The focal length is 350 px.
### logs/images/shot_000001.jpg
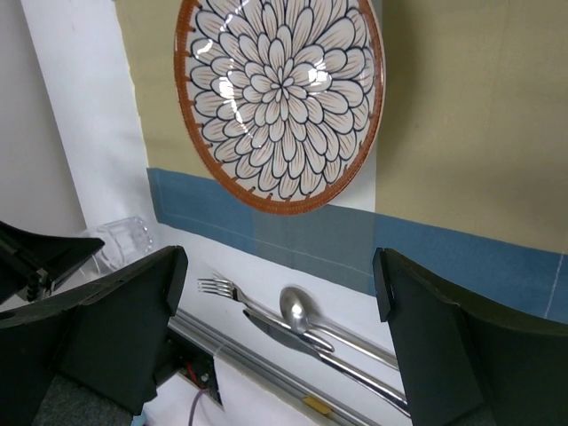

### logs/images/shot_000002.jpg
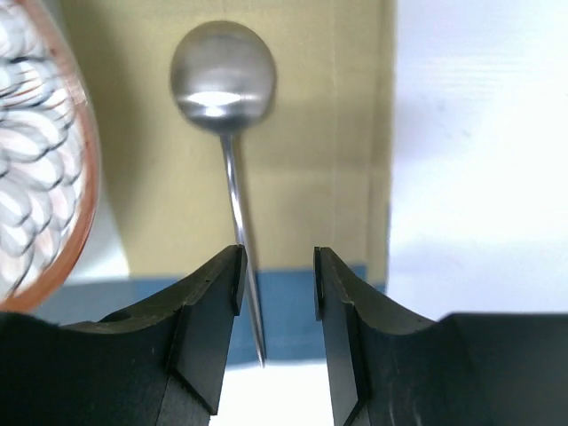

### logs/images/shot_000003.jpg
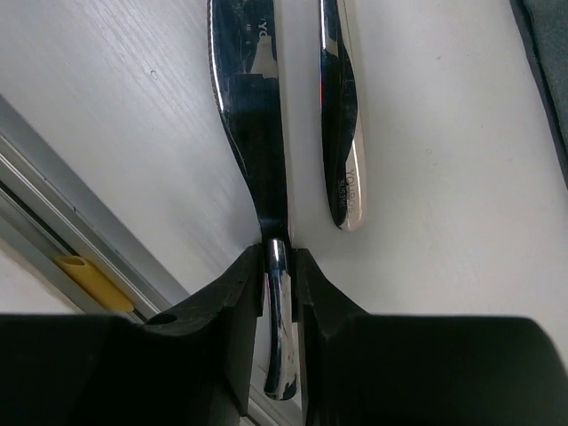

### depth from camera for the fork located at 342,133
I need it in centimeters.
12.1

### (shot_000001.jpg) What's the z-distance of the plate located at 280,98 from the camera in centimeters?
29.2

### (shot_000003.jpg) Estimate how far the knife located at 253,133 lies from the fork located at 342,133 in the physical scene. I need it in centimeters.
3.1

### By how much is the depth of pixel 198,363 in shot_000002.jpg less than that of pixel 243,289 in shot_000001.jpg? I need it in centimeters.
34.3

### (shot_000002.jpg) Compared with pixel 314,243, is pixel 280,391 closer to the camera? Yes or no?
No

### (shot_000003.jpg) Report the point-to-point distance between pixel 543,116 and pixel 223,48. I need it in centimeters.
11.0

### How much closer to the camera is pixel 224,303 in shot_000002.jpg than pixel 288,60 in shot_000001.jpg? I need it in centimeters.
15.4

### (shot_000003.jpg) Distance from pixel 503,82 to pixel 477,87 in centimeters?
0.8

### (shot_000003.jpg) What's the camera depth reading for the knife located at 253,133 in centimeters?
11.7

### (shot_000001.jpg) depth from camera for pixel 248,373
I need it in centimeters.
48.6

